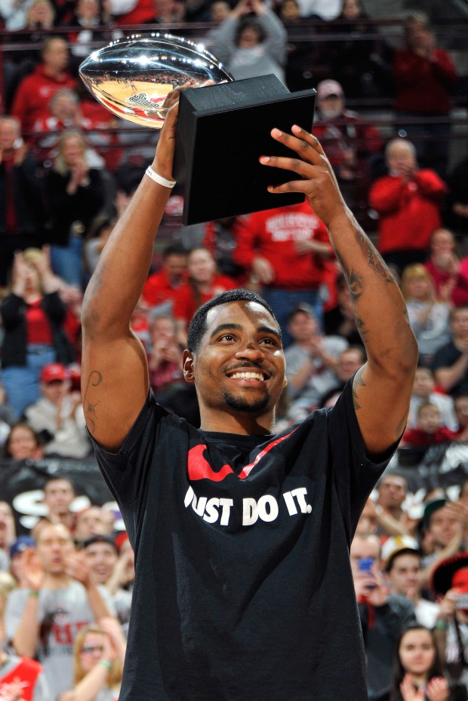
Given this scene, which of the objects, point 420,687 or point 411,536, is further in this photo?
point 411,536

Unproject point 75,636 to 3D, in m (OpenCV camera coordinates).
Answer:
(-0.80, 1.45, 11.31)

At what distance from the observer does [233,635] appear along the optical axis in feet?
14.5

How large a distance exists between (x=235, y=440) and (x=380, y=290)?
52 centimetres

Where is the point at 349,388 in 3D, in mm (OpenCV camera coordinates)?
(258, 85, 5016)

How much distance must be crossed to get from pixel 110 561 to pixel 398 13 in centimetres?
1366

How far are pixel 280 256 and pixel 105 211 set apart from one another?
1.86 meters

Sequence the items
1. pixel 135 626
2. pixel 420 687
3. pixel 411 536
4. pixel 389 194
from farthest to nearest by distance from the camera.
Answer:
pixel 389 194 → pixel 411 536 → pixel 420 687 → pixel 135 626

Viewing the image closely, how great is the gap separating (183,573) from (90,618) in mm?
6890

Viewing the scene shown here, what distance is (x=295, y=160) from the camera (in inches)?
185

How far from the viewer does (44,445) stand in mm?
14398

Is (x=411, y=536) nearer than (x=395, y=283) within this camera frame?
No

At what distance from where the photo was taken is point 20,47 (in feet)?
70.0

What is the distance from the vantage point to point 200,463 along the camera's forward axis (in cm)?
484

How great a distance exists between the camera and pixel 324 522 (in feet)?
15.5

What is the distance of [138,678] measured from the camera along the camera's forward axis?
14.8 feet

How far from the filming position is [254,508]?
466 cm

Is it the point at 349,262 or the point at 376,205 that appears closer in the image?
the point at 349,262

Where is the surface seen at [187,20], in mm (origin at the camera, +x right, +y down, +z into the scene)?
(-471, -3349, 22703)

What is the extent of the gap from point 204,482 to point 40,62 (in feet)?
54.4

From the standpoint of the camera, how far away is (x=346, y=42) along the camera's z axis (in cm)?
2228

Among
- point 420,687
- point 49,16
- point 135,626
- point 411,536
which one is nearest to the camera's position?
point 135,626

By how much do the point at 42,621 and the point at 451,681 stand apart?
213 centimetres
